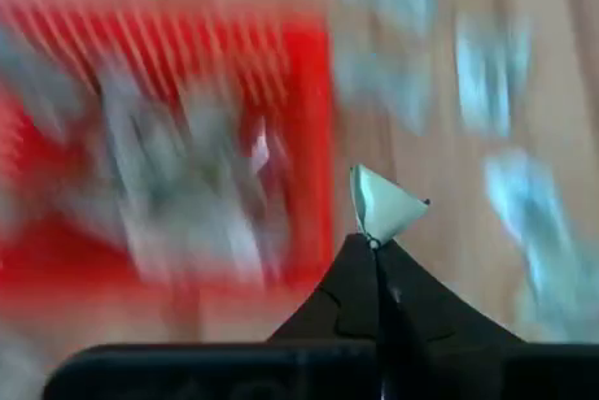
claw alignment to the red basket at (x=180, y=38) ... 77 mm to the left and 54 mm up
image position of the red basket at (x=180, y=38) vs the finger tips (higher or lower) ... higher
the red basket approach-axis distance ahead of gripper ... 92 mm
